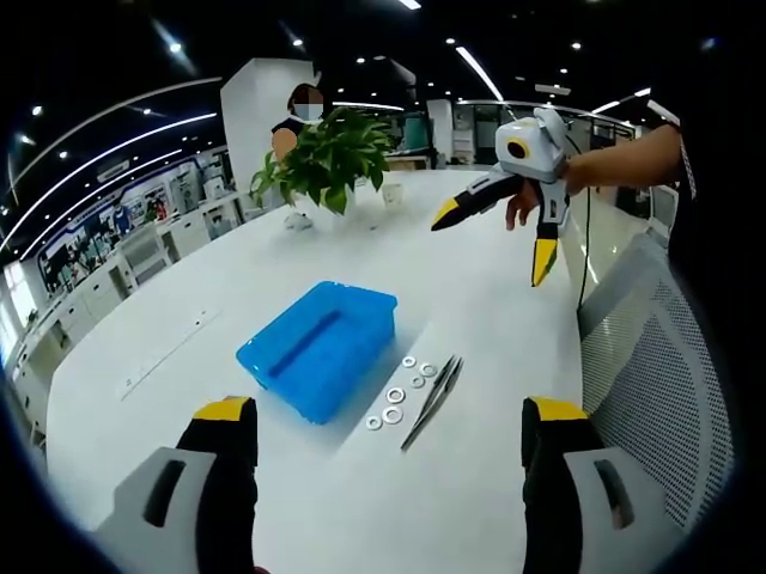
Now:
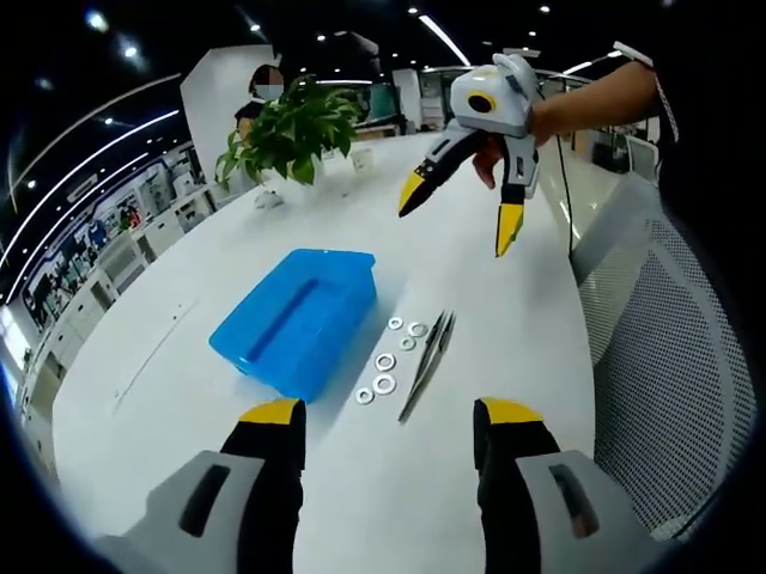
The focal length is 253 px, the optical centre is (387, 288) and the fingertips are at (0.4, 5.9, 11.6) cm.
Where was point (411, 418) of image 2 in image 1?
[412, 447]
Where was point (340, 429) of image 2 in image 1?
[349, 449]
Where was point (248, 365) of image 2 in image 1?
[268, 380]
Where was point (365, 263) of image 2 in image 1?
[388, 304]
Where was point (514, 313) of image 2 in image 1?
[519, 361]
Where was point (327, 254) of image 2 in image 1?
[353, 290]
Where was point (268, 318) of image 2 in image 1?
[292, 341]
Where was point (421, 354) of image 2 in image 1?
[429, 393]
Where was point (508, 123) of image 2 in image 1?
[539, 169]
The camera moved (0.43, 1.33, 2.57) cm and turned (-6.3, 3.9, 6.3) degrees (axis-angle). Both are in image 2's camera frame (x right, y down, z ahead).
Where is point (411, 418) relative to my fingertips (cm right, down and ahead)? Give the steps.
In image 1: (412, 447)
Lens distortion: too large to triangulate
Depth: about 18.0 cm
Right of the camera: about 1.8 cm
Down from the camera: about 10.3 cm
Offset = (right, down, depth) - fingertips = (1.8, 10.3, 18.0) - (0.4, 5.9, 11.6) = (1.4, 4.4, 6.4) cm
Would closing now pinch that exact spot? no
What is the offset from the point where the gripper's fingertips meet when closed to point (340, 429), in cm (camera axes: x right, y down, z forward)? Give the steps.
In image 1: (349, 449)
Lens distortion: too large to triangulate
Depth: about 18.0 cm
Right of the camera: about -3.9 cm
Down from the camera: about 11.5 cm
Offset = (right, down, depth) - fingertips = (-3.9, 11.5, 18.0) - (0.4, 5.9, 11.6) = (-4.3, 5.6, 6.4) cm
Would closing now pinch that exact spot? no
